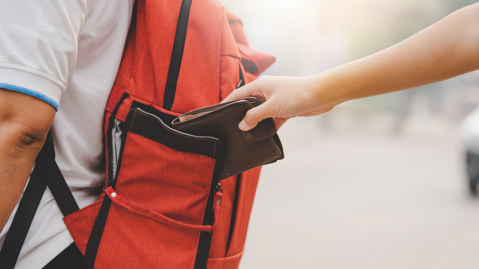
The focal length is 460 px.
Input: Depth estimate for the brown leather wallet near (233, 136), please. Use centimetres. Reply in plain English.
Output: Along the camera's viewing axis, the brown leather wallet near (233, 136) is 48.1 cm out.
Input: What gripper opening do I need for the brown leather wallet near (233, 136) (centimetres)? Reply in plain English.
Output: The brown leather wallet near (233, 136) is roughly 11.0 cm across.
